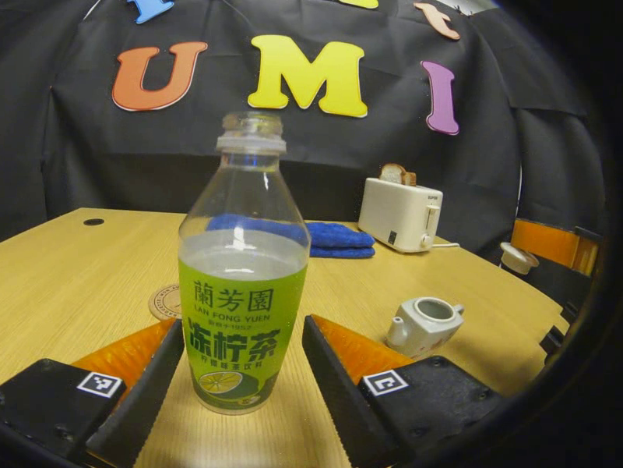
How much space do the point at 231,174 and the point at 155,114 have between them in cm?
62.0

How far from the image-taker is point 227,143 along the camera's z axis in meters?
0.093

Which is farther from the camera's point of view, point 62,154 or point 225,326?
point 62,154

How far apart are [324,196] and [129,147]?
1.814 ft

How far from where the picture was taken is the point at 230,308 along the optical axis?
9.4 cm

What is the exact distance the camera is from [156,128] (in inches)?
19.50

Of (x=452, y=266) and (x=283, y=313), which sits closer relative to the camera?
(x=283, y=313)

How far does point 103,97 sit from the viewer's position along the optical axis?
16.43 inches

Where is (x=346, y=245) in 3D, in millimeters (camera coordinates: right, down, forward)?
(67, 24, 464)

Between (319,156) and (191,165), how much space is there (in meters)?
0.332

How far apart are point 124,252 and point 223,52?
637 mm

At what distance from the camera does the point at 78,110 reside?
39.5 cm

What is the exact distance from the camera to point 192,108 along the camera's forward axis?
0.507 m

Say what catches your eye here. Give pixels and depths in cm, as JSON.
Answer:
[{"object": "lidless teapot", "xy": [423, 324], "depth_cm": 17.5}, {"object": "wooden table", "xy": [55, 287], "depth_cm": 17.7}, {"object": "bottle", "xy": [243, 279], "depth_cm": 9.2}]

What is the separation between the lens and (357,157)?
2.129ft

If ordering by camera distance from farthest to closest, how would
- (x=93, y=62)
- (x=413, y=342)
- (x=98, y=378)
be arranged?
(x=93, y=62) > (x=413, y=342) > (x=98, y=378)

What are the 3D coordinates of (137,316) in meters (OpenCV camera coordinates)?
(-0.170, 0.101, 0.195)

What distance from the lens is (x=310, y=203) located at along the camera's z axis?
66.2 cm
